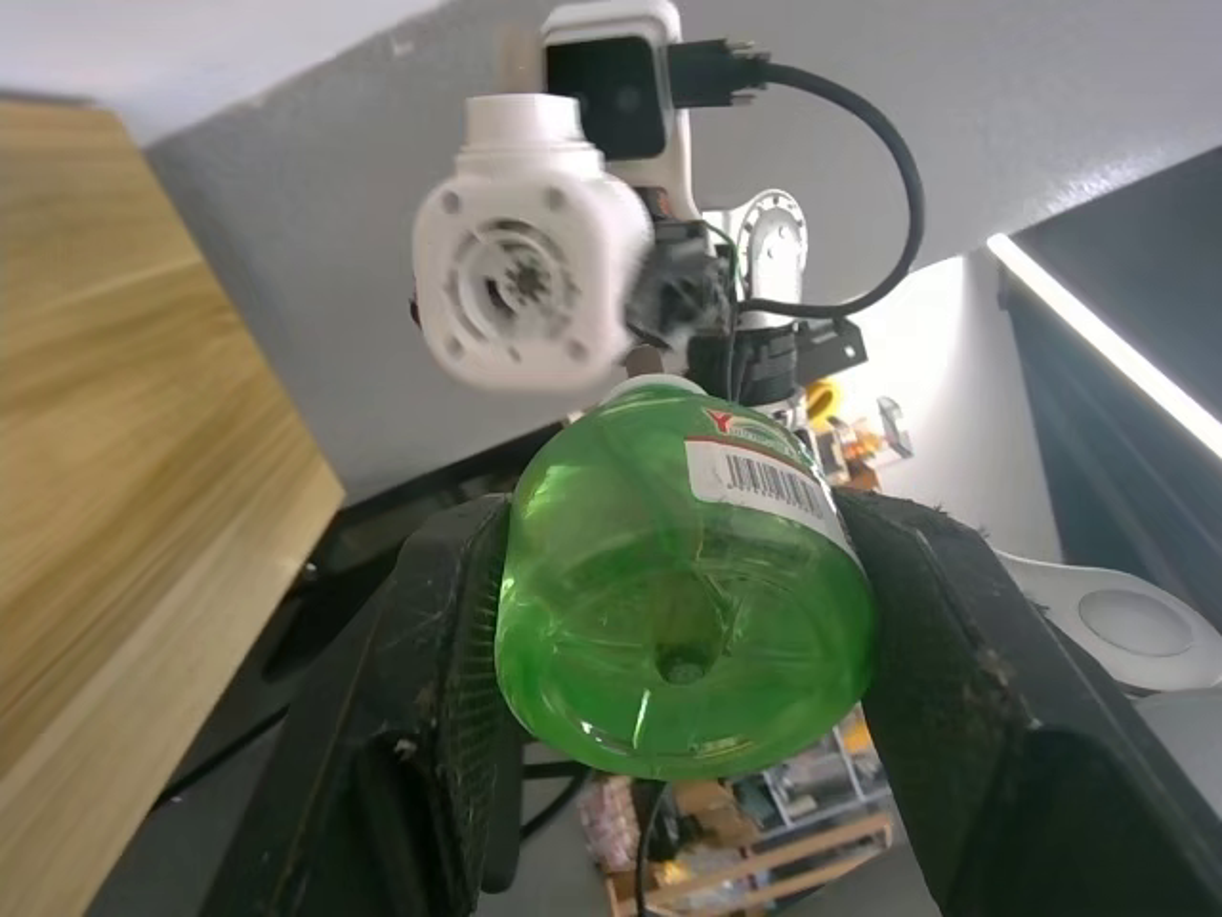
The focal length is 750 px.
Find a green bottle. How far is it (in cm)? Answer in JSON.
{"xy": [684, 629], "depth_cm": 8.4}
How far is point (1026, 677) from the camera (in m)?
0.06
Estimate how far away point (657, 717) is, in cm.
9.1
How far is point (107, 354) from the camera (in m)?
0.40
